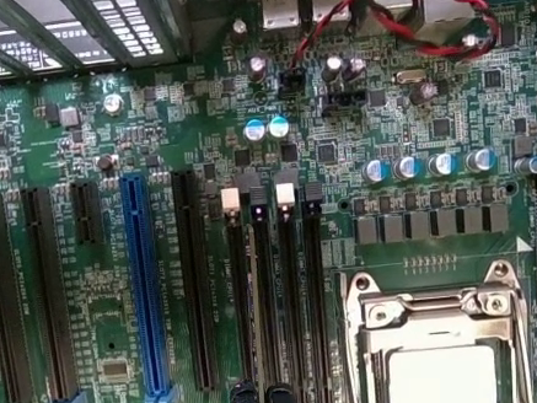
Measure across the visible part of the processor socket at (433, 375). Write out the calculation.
Real span ≈ 7.3 cm
Edge pixels: (349, 380), (529, 370)
Span in pixels = √((529 − 349)² + (380 − 370)²) = 180 px
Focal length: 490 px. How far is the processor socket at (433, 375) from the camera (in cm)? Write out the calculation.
Distance = focal length × real span / span in pixels = 490 × 7.3 / 180 = 19.9 cm
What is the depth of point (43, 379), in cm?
20.8
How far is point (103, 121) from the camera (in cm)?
19.5
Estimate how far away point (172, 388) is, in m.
0.20
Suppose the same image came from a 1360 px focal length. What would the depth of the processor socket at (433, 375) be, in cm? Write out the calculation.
Distance = focal length × real span / span in pixels = 1360 × 7.3 / 180 = 55.2 cm
